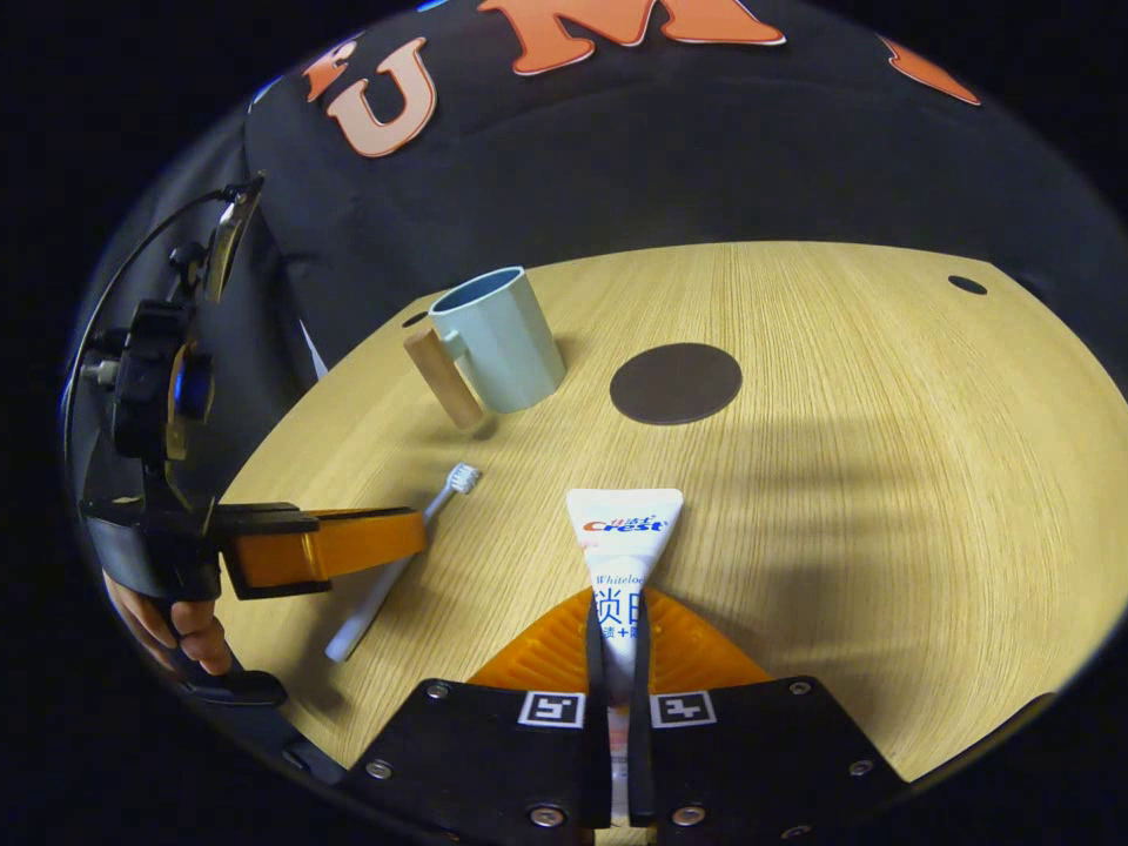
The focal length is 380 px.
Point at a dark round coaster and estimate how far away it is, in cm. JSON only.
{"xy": [675, 383], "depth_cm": 25.8}
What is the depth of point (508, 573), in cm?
17.9
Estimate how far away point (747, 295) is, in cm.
34.1
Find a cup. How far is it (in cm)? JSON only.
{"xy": [492, 336], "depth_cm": 23.7}
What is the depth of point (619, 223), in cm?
51.1
